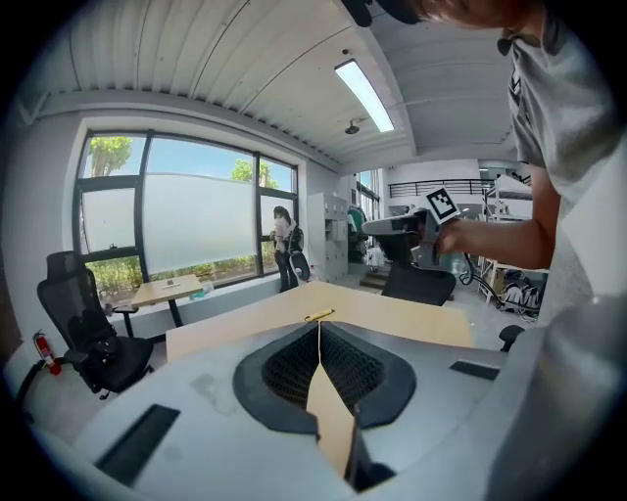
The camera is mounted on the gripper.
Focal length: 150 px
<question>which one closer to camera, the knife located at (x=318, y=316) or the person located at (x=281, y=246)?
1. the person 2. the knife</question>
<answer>2.</answer>
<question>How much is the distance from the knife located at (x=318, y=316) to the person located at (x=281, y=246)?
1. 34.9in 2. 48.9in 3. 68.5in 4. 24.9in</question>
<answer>3.</answer>
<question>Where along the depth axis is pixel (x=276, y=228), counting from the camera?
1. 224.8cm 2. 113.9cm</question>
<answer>1.</answer>
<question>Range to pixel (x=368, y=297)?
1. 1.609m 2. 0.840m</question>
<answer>2.</answer>
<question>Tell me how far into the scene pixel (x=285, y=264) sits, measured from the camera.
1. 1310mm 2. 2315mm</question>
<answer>2.</answer>
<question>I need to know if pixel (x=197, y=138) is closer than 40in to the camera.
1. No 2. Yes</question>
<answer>1.</answer>
